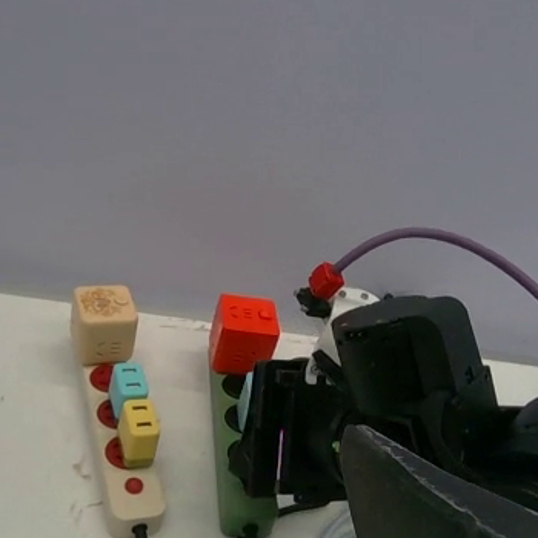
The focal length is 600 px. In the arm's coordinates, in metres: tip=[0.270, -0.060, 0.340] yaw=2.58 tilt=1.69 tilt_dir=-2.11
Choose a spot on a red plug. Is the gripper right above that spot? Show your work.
Red plug: at (245, 334)
Going straight down, the gripper lands: below the picture
Gap right in the picture ≈ 0.104 m
Gap up in the picture ≈ 0.350 m
Picture right, in the arm's axes = (cos(yaw), sin(yaw)) = (cos(2.58), sin(2.58)) = (-0.846, 0.533)
Picture up, in the arm's axes = (-sin(yaw), cos(yaw)) = (-0.533, -0.846)
Move = gap right × picture right + gap up × picture up = 0.104 × (-0.846, 0.533) + 0.350 × (-0.533, -0.846) = (-0.275, -0.241) m
New position = tip + move = (0.270, -0.060) + (-0.275, -0.241) = (-0.005, -0.301) m
Length of the move = √((-0.275)² + (-0.241)²) = 0.366 m
Lined up (within 0.02 m)? 0.366 ≥ 0.02, so no
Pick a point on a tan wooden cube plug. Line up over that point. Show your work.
Tan wooden cube plug: at (106, 325)
Going straight down, the gripper lands: below the picture
Gap right in the picture ≈ -0.029 m
Gap up in the picture ≈ 0.337 m
Picture right, in the arm's axes = (cos(yaw), sin(yaw)) = (cos(2.58), sin(2.58)) = (-0.846, 0.533)
Picture up, in the arm's axes = (-sin(yaw), cos(yaw)) = (-0.533, -0.846)
Move = gap right × picture right + gap up × picture up = -0.029 × (-0.846, 0.533) + 0.337 × (-0.533, -0.846) = (-0.155, -0.301) m
New position = tip + move = (0.270, -0.060) + (-0.155, -0.301) = (0.115, -0.361) m
Length of the move = √((-0.155)² + (-0.301)²) = 0.339 m
Lined up before the move (within 0.02 m)? 0.339 ≥ 0.02, so no
